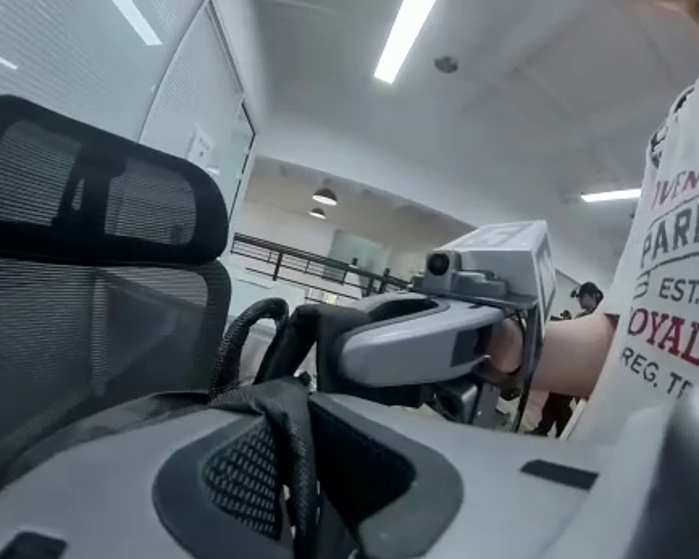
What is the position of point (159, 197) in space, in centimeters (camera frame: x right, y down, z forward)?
(-25.1, -11.2, 25.5)

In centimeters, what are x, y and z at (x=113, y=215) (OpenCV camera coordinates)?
(-28.6, -8.1, 20.9)

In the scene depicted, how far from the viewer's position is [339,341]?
0.112 m

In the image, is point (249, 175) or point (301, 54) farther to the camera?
point (249, 175)

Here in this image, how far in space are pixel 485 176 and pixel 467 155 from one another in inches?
16.52

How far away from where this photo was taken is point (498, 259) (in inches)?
6.44

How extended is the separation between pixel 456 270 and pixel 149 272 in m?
0.403

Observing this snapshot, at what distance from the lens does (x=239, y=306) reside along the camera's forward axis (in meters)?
0.966

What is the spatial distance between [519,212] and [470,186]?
101.9cm

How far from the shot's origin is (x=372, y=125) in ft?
9.631

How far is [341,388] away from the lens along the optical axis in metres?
0.112

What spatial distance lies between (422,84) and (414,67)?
1.006ft

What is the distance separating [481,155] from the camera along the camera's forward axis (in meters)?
3.274

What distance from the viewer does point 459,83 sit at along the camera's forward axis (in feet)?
7.864

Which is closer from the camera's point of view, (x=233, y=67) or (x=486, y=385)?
(x=486, y=385)

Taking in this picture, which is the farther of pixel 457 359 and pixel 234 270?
pixel 234 270

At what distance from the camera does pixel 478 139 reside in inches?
125.96

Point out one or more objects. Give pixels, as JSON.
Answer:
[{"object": "strap", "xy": [286, 472]}]
